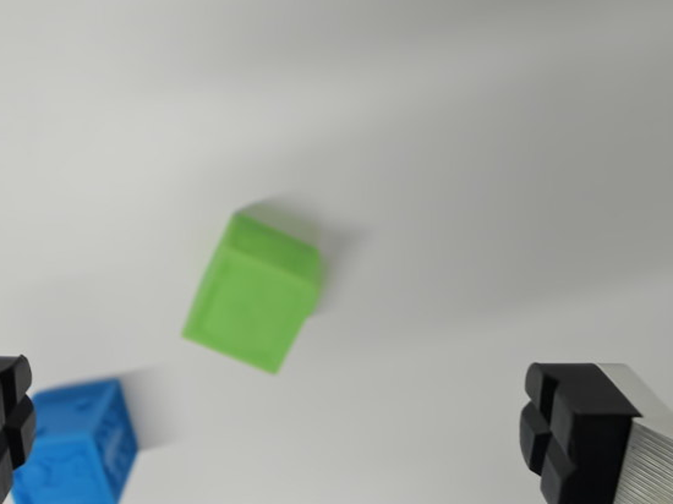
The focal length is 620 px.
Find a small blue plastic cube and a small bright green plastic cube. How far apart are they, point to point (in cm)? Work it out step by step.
Small blue plastic cube: at (83, 452), depth ≈ 33.6 cm
Small bright green plastic cube: at (258, 295), depth ≈ 30.6 cm
Difference across the image ≈ 13.0 cm
Depth difference = 33.6 - 30.6 = 3.0 cm
Total distance = √(difference across the image² + depth difference²) = √(13.0² + 3.0²) = 13.3 cm
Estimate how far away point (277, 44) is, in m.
0.323
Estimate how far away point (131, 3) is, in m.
0.319
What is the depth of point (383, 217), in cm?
34.9
